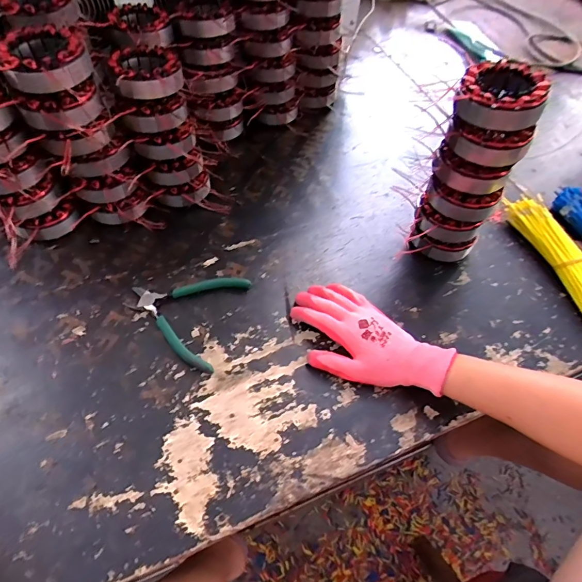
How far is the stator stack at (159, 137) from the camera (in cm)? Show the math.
Edge pixels: (139, 45), (180, 208)
Real span across the line of sight ~ 22.7 cm
Span in pixels = sqrt((180 - 139)**2 + (208 - 45)**2) = 168 px
Focal length ~ 400 px
Depth = focal length * real span / span in pixels = 400 * 22.7 / 168 = 54.0 cm
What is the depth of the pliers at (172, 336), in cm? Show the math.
Edge pixels: (133, 288), (249, 288)
Real span across the line of sight ~ 14.7 cm
Span in pixels = 249 - 133 = 116 px
Depth = focal length * real span / span in pixels = 400 * 14.7 / 116 = 50.7 cm
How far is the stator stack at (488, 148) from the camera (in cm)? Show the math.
Edge pixels: (516, 61), (442, 262)
Real span across the line of sight ~ 26.9 cm
Span in pixels = sqrt((516 - 442)**2 + (262 - 61)**2) = 214 px
Depth = focal length * real span / span in pixels = 400 * 26.9 / 214 = 50.3 cm
